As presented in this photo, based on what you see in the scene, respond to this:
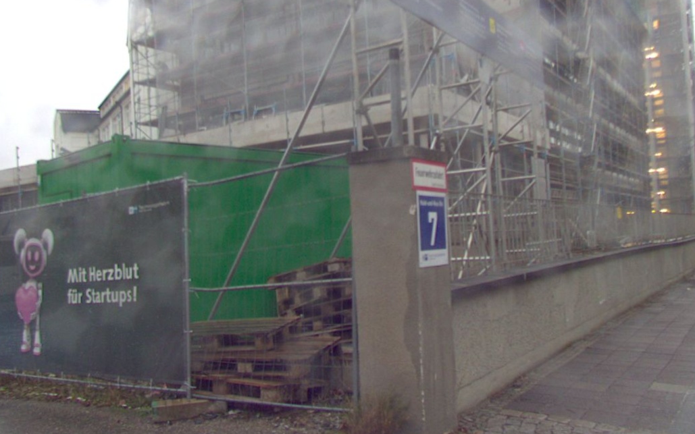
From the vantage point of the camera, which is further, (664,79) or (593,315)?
(664,79)

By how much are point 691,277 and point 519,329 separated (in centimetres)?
1385

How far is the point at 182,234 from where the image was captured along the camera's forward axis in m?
5.70

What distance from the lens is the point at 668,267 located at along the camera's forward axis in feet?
50.5

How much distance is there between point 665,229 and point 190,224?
13614 mm

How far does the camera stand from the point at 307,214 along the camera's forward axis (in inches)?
399

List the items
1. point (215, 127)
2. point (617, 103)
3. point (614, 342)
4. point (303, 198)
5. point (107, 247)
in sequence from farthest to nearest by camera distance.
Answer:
point (617, 103)
point (215, 127)
point (303, 198)
point (614, 342)
point (107, 247)

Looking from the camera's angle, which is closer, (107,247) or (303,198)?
(107,247)

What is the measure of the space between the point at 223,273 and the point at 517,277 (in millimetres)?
4218

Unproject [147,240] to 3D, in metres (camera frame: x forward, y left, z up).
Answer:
(5.99, 1.81, -0.21)

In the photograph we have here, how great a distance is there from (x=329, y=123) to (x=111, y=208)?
55.0 feet

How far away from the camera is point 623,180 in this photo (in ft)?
203

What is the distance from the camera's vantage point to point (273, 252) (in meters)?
9.62

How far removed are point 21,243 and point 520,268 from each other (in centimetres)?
538

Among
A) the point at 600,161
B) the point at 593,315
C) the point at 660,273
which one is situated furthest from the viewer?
the point at 600,161

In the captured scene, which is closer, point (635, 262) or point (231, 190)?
point (231, 190)

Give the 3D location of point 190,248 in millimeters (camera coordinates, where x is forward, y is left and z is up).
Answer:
(5690, 1348, -259)

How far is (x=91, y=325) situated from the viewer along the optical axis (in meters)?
6.35

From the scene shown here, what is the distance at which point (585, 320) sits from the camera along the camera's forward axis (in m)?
8.49

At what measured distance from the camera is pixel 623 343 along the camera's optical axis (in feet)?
26.7

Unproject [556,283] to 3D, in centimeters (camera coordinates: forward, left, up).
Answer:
(744, -225, -71)

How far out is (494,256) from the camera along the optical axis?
624 cm

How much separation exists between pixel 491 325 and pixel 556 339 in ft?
6.46
